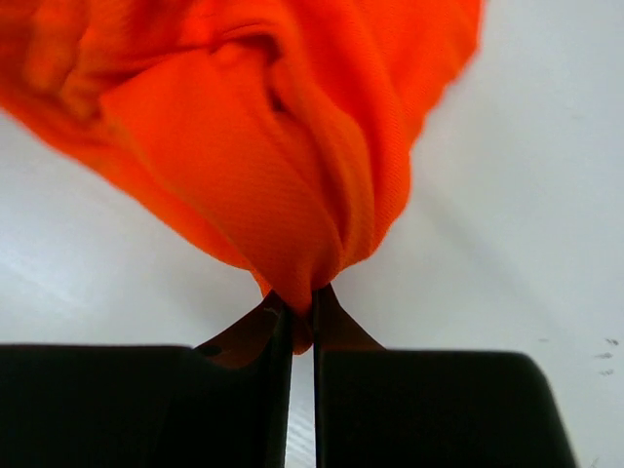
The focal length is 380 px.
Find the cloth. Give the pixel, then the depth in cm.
293,175, 13.1 cm
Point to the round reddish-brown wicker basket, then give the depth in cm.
no round reddish-brown wicker basket in view
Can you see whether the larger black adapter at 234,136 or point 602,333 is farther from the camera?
no larger black adapter in this image
